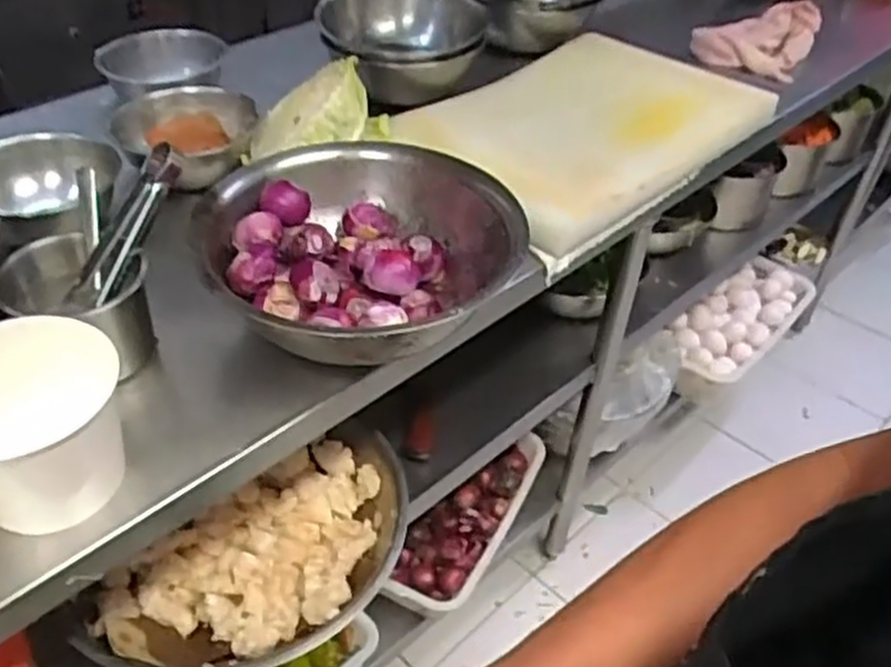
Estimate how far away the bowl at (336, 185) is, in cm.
72.3
